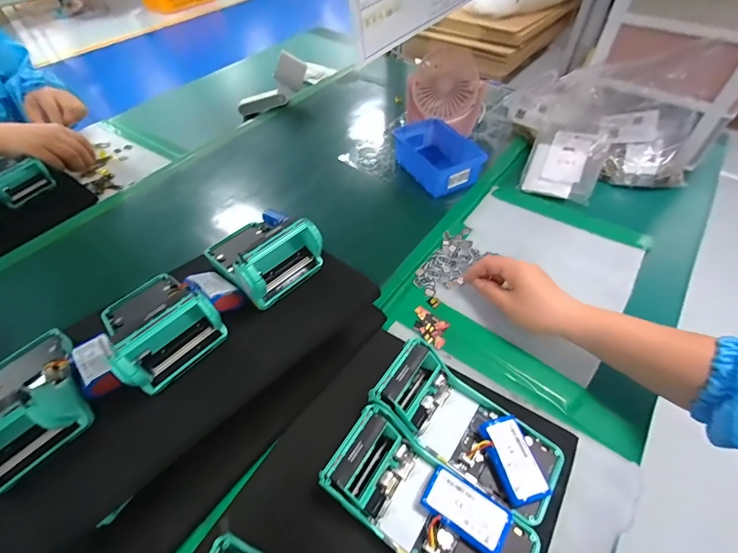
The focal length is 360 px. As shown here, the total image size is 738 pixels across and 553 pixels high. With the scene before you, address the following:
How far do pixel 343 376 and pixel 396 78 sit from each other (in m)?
0.81

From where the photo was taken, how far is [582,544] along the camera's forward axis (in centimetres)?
30.4

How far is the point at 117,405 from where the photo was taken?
332 millimetres

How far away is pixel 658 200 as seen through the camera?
23.39 inches

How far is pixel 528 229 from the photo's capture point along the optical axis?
533 millimetres

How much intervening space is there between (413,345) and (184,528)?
26.9 cm

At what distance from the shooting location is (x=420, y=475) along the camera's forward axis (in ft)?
1.04

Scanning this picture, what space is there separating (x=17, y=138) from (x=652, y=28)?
99.0cm

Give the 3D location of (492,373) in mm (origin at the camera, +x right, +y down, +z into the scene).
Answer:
(139, 109, 404)

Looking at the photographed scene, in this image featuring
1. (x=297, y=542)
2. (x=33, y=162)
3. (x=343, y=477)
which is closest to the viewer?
(x=343, y=477)

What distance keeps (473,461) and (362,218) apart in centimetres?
85.4

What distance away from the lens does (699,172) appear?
602 mm

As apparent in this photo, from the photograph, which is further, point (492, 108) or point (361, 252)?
point (361, 252)

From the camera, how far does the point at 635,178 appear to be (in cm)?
59.5

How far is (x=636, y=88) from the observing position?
607mm

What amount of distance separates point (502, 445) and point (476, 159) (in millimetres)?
415

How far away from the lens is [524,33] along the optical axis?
7.028ft

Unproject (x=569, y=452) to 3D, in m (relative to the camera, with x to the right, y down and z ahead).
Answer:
(0.189, 0.166, 0.338)

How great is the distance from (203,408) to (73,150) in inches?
20.49

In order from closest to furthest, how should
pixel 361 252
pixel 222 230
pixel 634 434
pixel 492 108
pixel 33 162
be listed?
pixel 634 434 < pixel 33 162 < pixel 492 108 < pixel 222 230 < pixel 361 252

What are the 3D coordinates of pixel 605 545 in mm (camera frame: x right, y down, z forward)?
(199, 227, 303)

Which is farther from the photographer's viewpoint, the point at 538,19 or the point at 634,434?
the point at 538,19

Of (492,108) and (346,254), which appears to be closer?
(492,108)
